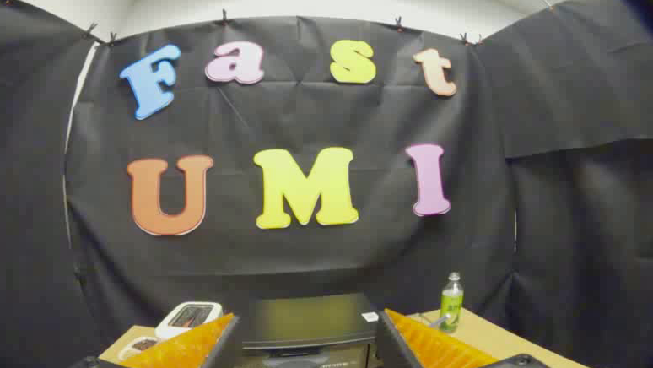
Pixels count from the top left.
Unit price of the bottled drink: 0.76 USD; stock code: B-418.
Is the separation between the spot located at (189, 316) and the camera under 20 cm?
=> no
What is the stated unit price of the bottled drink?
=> 0.76 USD
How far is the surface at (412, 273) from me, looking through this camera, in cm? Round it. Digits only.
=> 91
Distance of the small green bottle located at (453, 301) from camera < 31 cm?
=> no
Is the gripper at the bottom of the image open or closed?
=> The gripper is open.
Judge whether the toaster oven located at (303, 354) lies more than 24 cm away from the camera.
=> yes
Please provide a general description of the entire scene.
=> Colourful letters are displayed on a black fabric backdrop behind a light brown table. A boxy black object stands in the middle of the table, with a white device to its left and a bottle with a green label to its right. Orange gripper fingers are visible at the lower edge of the view.
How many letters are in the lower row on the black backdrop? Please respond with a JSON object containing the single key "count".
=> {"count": 3}
